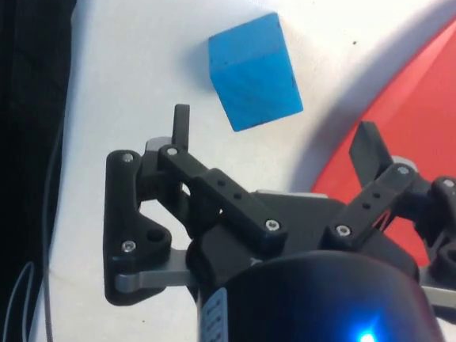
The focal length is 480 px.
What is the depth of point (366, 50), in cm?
34.4
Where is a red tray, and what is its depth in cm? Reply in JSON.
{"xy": [424, 109], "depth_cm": 37.6}
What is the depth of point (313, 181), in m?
0.431
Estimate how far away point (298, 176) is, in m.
0.427
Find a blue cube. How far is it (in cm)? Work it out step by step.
Position in the image: (254, 72)
Opposite edges: (238, 26), (265, 122)
Apparent size = √((265 - 238)² + (122 - 26)²) = 100 px
True size ≈ 6.7 cm
Distance = focal length · true size / apparent size = 480 · 6.7 / 100 = 32.2 cm
